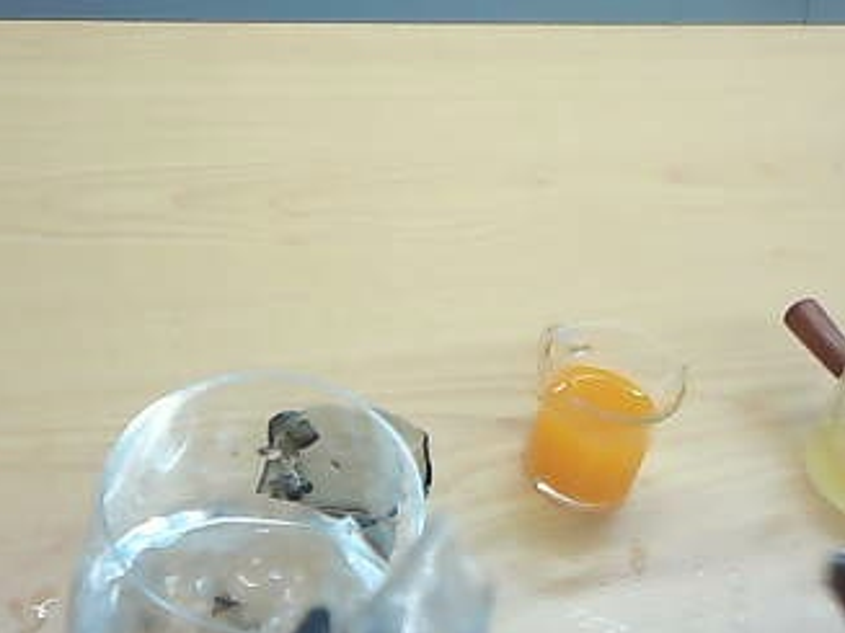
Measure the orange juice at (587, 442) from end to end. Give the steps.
True size ≈ 5.9 cm
Endpoints: (569, 503), (609, 372)
Apparent size = √((609 − 569)² + (503 − 372)²) = 137 px
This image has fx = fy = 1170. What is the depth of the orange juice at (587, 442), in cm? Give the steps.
Depth = focal length × true size / apparent size = 1170 × 5.9 / 137 = 50.4 cm
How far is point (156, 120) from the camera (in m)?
0.68
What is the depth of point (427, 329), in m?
0.58
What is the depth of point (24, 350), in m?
0.52
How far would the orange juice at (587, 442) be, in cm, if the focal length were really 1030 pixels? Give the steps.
Depth = focal length × true size / apparent size = 1030 × 5.9 / 137 = 44.4 cm
